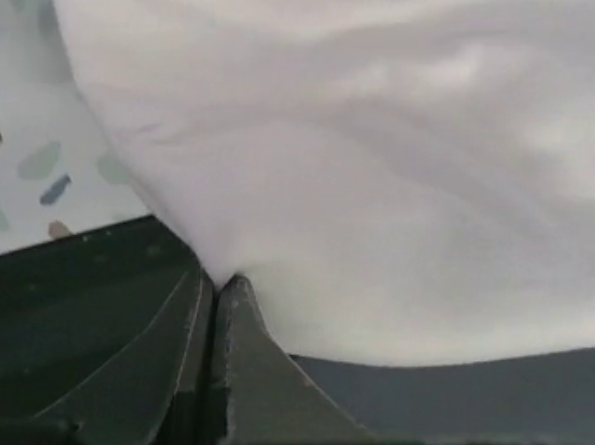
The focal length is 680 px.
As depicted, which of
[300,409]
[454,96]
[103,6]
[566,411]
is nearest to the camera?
[300,409]

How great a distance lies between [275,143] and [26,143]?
0.349ft

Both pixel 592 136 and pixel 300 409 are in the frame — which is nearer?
pixel 300 409

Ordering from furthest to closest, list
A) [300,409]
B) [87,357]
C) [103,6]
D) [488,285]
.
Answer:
1. [87,357]
2. [103,6]
3. [488,285]
4. [300,409]

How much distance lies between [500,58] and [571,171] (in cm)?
5.0

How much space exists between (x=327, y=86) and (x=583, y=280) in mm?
100

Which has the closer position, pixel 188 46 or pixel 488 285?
pixel 488 285

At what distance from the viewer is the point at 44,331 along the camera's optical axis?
1.005 ft

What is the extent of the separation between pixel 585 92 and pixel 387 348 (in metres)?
0.133

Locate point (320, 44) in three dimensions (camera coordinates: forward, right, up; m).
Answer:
(0.230, 0.008, 0.061)

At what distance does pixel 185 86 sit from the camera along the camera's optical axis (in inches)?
8.54

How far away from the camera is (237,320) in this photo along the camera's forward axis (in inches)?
4.32

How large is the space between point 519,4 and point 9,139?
7.82 inches

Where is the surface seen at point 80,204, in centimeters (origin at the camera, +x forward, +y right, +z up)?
(28.3, -9.2, 0.8)

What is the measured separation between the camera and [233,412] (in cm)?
7.7

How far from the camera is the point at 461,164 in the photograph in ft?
0.743

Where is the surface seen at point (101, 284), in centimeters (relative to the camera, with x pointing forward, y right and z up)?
(30.5, -8.9, -2.8)

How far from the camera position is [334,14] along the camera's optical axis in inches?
9.06

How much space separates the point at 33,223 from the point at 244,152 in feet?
0.378

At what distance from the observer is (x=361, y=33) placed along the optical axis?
0.233 m

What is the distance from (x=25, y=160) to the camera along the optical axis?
262 mm

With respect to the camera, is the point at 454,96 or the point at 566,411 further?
the point at 566,411

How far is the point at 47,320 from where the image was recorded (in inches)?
11.97
